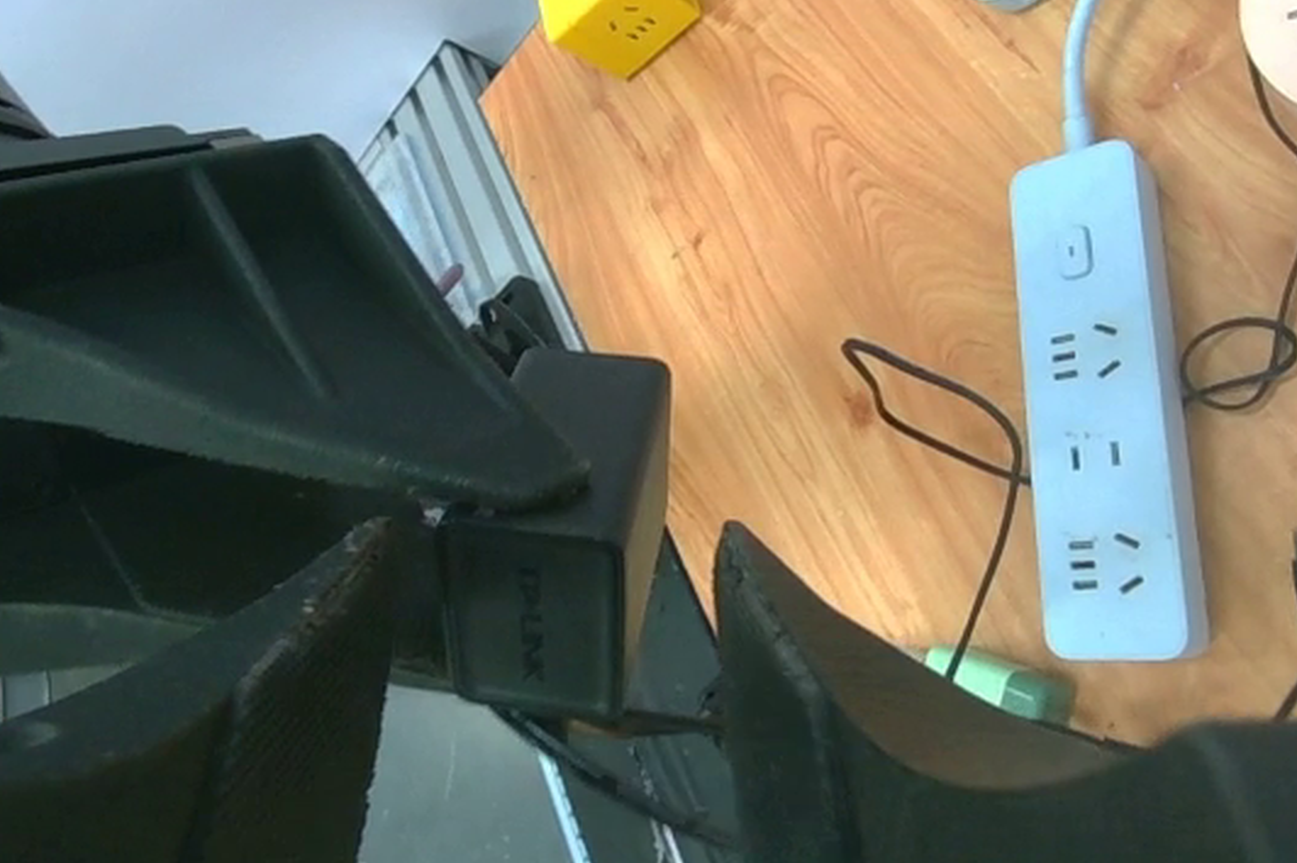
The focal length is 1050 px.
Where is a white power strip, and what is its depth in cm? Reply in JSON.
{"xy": [1120, 561], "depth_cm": 33.0}
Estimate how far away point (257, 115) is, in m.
0.713
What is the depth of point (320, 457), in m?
0.138
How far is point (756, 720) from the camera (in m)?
0.101
